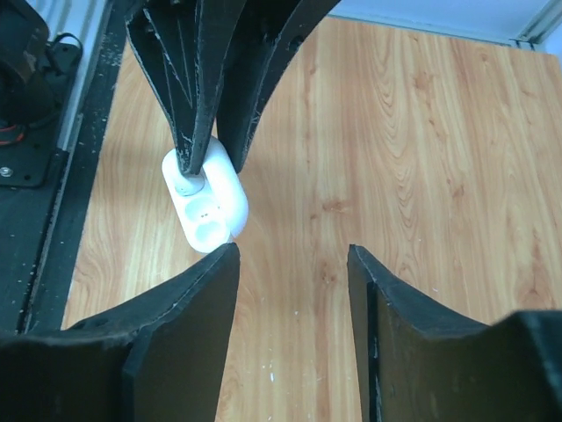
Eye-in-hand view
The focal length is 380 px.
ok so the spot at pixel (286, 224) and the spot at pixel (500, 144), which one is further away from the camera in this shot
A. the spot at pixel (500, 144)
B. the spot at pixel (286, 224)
A.
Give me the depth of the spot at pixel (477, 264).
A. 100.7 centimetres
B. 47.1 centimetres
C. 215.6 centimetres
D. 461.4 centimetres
B.
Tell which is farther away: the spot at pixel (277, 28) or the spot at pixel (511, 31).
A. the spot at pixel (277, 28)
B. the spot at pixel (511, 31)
B.
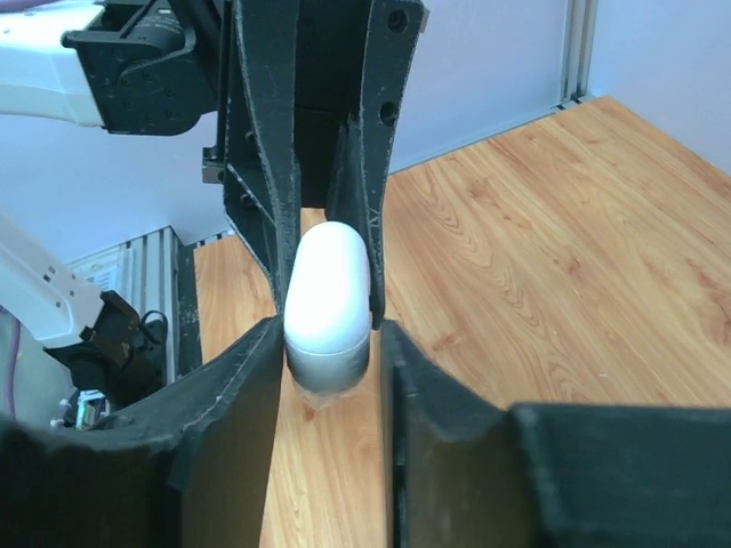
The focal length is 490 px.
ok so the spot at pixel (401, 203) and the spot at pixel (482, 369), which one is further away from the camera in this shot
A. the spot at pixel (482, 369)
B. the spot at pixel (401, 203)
B.
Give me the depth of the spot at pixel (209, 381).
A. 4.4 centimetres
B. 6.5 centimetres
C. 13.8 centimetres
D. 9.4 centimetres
D.
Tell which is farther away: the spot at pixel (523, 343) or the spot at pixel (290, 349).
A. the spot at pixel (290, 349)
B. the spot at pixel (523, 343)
B.
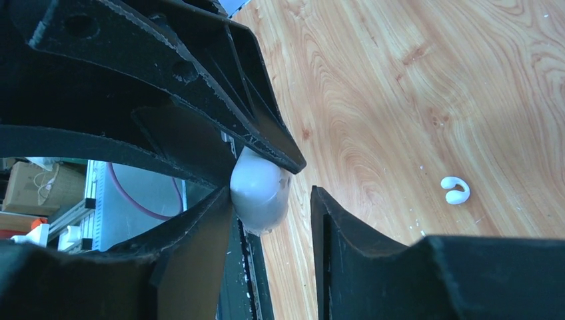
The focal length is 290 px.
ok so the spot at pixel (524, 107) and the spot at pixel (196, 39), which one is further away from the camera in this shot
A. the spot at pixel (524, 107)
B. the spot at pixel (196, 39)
A.
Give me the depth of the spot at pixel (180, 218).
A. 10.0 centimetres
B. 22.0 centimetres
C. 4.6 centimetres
A.
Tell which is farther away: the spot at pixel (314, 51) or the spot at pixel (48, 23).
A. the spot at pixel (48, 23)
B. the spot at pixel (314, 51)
B.
